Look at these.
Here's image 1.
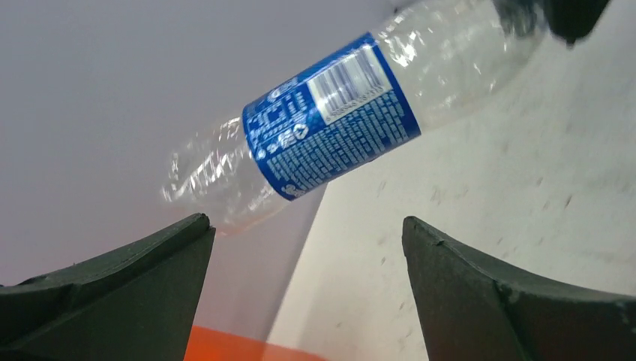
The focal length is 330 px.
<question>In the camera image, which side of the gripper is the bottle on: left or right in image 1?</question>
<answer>right</answer>
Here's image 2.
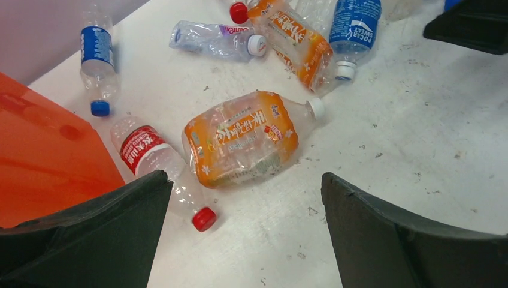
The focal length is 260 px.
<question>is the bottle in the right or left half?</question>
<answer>left</answer>
